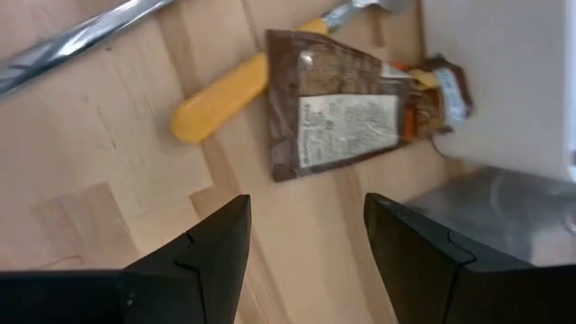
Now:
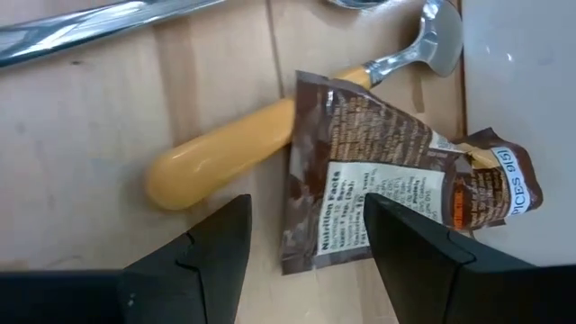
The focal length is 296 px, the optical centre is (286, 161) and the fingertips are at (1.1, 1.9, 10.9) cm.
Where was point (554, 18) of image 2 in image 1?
out of view
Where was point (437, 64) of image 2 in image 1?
[391, 2]
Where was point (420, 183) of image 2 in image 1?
[376, 106]
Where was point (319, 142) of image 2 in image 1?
[289, 84]
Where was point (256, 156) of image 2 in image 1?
[244, 99]
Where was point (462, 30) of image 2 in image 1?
out of view
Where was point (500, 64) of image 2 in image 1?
out of view
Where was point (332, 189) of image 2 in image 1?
[305, 118]
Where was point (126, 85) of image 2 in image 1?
[144, 59]
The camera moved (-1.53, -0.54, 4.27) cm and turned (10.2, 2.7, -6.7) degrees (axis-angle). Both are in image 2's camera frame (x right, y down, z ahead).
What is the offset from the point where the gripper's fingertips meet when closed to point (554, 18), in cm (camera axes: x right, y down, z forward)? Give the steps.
In image 1: out of view, so can't triangulate
Estimated depth ≈ 14.7 cm
Right of the camera ≈ 13.5 cm
Down from the camera ≈ -7.2 cm
From the fingertips = (right, down, depth) - fingertips = (13.5, -7.2, 14.7) - (1.1, 1.9, 10.9) = (12.4, -9.1, 3.8) cm
If I closed now, would that point be between the fingertips? no
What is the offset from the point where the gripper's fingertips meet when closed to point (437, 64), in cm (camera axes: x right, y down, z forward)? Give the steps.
In image 1: (391, 2)
Lens distortion: small
Without the rotation = (391, 2) rotated by (-10.2, -2.7, 6.7) degrees = (382, 77)
Parallax in x = 382 - 437 = -55 px
Pixels from centre = 382 - 286 = 96 px
Depth = (focal length * move right - pixels from centre * move ahead) / parallax = (296 * (-1.53) - 96 * 4.27) / (-55) = (-452.88 - 409.92) / (-55) = -862.8 / (-55) = 15.7 cm
Right of the camera = (x - centre x) * depth / focal length = (437 - 286) * 15.7 / 296 = 8.0 cm
Down from the camera = (y - centre y) * depth / focal length = (64 - 161) * 15.7 / 296 = -5.1 cm
From the fingertips = (right, down, depth) - fingertips = (8.0, -5.1, 15.7) - (1.1, 1.9, 10.9) = (6.9, -7.0, 4.8) cm
If I closed now, would that point be between the fingertips? no
